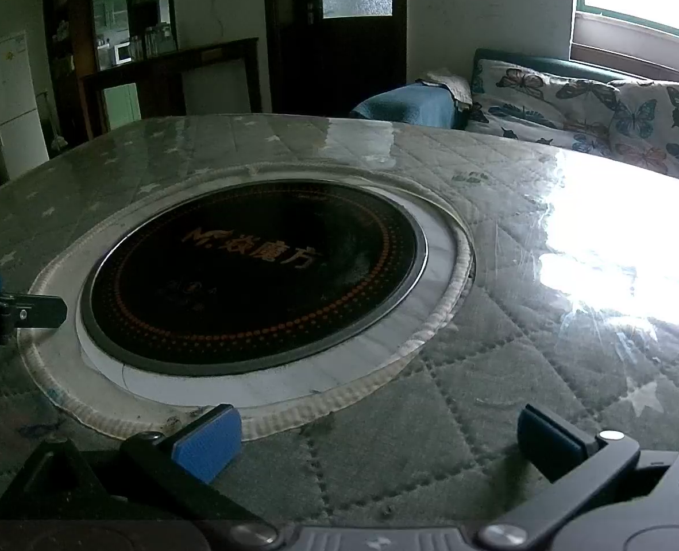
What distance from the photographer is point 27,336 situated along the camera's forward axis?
22.0cm

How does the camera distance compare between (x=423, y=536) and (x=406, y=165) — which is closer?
(x=423, y=536)

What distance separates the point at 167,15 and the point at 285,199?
350.0 cm

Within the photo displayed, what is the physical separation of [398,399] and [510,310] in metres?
0.08

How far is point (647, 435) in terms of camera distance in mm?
132

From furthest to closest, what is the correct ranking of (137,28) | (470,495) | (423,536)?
(137,28) > (470,495) > (423,536)

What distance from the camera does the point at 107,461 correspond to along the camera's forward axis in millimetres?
80

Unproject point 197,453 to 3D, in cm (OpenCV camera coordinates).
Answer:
(-3.7, 4.5, 9.9)

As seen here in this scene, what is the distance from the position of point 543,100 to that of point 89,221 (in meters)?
1.63

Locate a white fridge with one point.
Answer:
(14,99)

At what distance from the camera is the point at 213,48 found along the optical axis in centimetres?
213.1

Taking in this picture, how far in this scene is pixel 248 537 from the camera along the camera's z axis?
0.177 feet

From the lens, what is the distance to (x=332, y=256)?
0.879 ft

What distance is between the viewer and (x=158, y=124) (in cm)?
70.1

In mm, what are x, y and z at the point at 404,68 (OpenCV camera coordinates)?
(304, -1053, 1973)

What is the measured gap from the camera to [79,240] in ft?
1.06

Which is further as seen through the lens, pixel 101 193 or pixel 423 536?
pixel 101 193

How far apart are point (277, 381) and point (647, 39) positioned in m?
2.64

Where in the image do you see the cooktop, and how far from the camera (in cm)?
(255, 288), 24.5 cm
